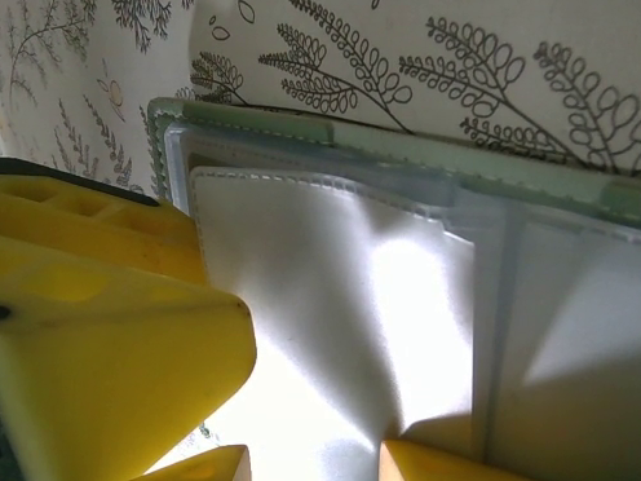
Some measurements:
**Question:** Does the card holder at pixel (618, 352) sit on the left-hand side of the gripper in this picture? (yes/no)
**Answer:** no

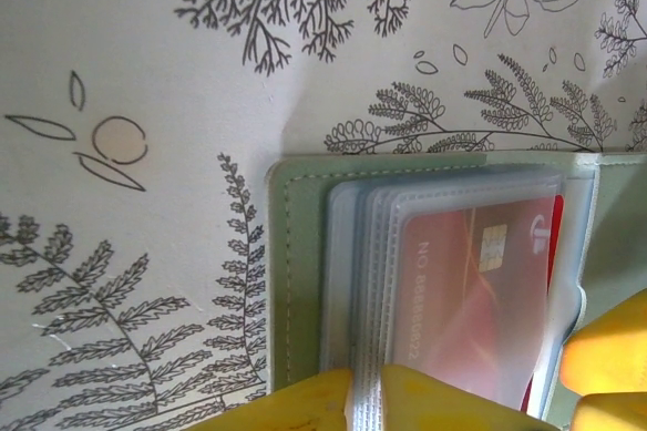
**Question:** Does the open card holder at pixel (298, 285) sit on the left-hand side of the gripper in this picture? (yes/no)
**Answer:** yes

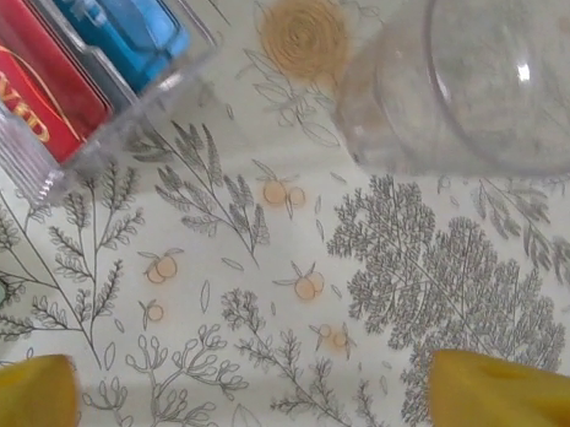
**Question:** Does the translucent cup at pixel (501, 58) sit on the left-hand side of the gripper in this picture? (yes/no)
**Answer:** no

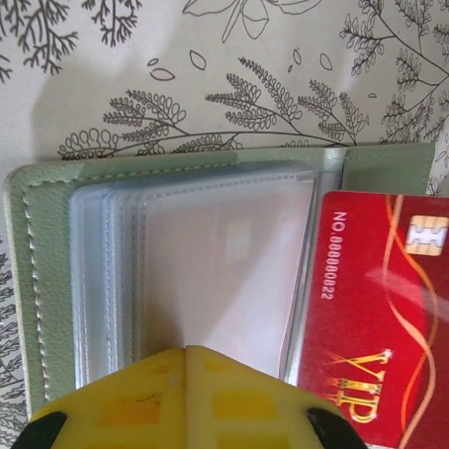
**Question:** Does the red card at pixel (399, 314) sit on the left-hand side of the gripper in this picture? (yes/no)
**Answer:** no

